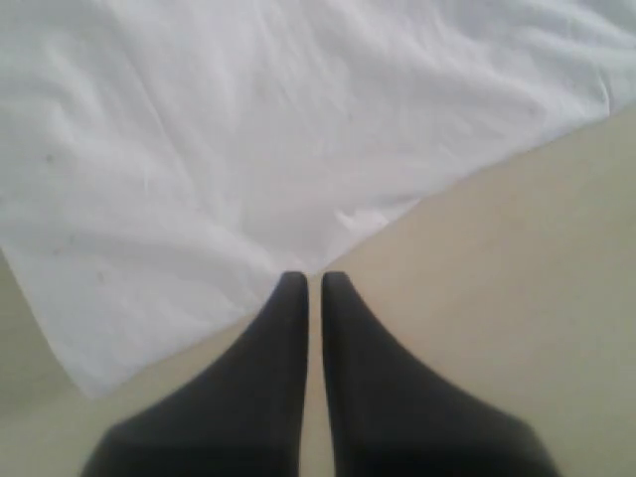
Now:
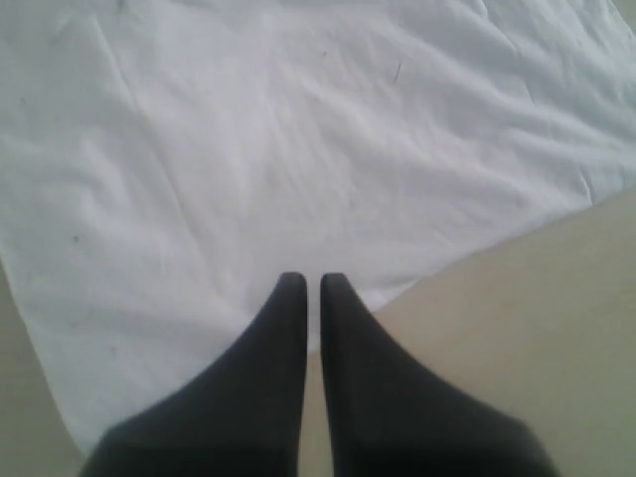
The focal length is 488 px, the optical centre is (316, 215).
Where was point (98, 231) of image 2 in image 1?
[73, 149]
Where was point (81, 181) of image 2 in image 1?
[50, 94]
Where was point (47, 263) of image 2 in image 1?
[20, 186]
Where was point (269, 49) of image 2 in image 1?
out of view
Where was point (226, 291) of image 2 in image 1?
[217, 214]
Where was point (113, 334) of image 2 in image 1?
[99, 260]
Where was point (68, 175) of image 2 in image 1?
[33, 87]
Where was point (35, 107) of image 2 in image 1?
out of view
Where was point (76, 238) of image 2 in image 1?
[49, 157]
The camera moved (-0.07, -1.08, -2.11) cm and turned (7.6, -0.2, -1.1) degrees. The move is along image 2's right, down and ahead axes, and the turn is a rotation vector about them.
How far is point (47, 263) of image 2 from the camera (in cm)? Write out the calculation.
In image 1: (20, 186)
Lens distortion: small
With the camera's turn undone = (20, 186) rotated by (-7.6, 0.2, 1.1) degrees = (22, 245)
Shift in x = 22 - 47 = -25 px
Pixels from centre = 22 - 316 = -294 px
Depth = (focal length × move right - pixels from centre × move ahead) / shift = (488 × (-0.07) - (-294) × (-2.11)) / (-25) = (-34.16 - 620.34) / (-25) = -654.5 / (-25) = 26.2 cm
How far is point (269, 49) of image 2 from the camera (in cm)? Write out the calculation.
In image 1: out of view, so can't triangulate
Estimated depth ≈ 30.5 cm
